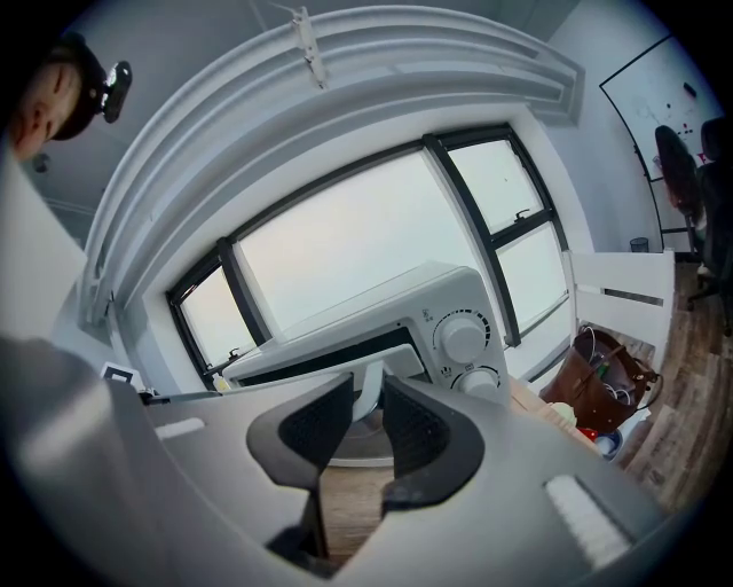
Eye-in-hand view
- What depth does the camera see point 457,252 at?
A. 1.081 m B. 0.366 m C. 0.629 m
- A.
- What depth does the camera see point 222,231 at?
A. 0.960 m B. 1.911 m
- A.
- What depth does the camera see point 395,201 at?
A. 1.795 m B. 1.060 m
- B.
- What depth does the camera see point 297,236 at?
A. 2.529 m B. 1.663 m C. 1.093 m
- C.
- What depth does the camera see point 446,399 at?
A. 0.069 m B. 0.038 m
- A.
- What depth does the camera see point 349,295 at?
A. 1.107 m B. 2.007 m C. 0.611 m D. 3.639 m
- A.
